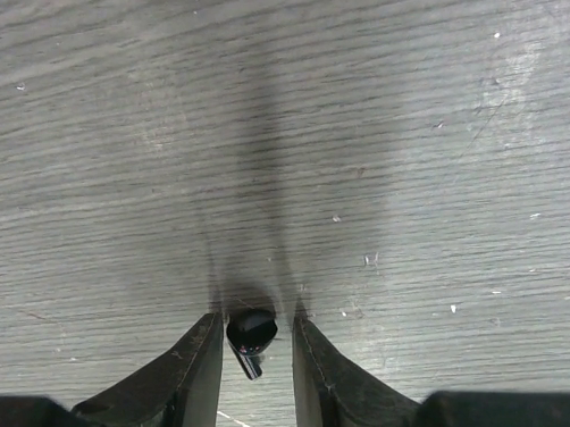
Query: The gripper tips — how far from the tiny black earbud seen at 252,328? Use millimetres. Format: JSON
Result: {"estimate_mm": 3}
